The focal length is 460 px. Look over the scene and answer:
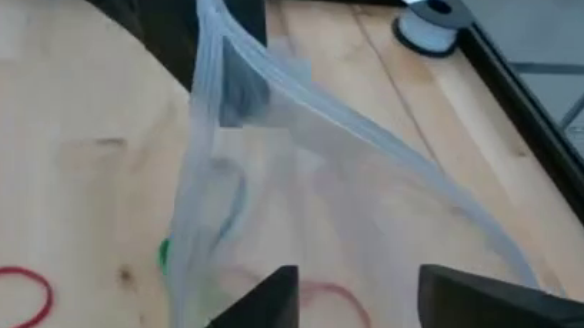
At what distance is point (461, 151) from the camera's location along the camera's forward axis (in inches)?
14.16

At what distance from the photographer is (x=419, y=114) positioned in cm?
37.9

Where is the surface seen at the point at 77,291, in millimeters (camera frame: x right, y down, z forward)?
(-106, 63, 228)

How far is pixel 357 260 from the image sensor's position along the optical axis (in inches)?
10.74

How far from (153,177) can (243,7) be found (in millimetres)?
205

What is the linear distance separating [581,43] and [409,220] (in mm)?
2420

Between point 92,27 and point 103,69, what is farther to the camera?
point 92,27

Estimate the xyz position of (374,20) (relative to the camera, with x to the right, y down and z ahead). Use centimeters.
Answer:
(8.2, -14.0, 46.3)

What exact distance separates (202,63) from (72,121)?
0.240m

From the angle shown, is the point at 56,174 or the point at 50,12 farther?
the point at 50,12

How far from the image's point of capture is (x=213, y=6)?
0.300 ft

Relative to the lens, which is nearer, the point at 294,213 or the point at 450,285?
the point at 450,285

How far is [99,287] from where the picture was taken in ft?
0.759

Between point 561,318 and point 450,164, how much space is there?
0.981 ft

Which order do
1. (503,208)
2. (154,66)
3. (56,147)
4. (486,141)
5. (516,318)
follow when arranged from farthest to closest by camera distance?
1. (486,141)
2. (154,66)
3. (503,208)
4. (56,147)
5. (516,318)

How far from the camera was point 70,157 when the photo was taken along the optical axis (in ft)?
0.920

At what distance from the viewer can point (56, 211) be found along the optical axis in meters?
0.255

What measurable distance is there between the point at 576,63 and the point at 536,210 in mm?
2119

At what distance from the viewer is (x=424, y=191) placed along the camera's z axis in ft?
1.052

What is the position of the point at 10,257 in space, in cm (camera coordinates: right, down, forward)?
(-14.1, 4.7, 23.3)

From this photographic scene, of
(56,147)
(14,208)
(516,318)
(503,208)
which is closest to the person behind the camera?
(516,318)

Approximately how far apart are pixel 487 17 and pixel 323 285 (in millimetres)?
2252

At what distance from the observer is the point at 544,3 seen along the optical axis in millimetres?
2427
